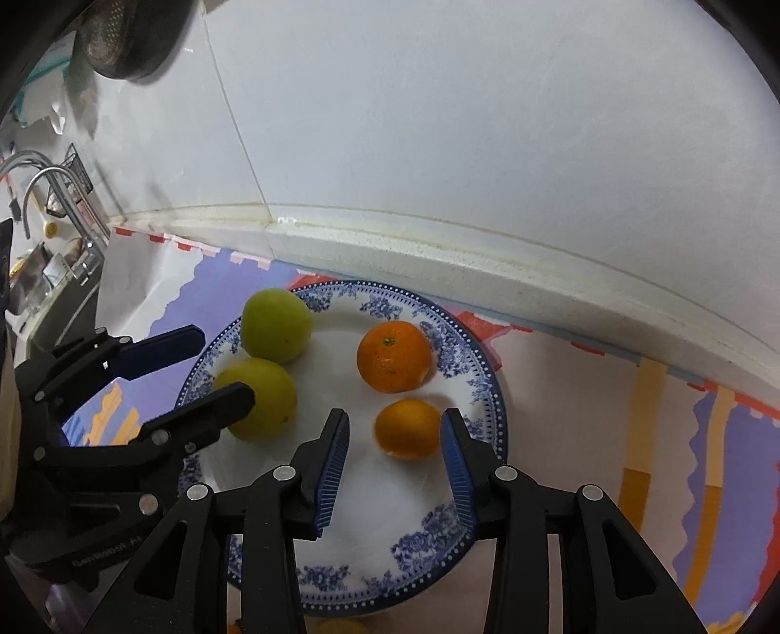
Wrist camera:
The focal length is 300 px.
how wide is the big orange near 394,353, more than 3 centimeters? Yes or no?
Yes.

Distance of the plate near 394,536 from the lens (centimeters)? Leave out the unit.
12.5

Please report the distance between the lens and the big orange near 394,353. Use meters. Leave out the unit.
0.157

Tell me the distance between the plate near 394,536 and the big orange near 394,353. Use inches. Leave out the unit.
3.8

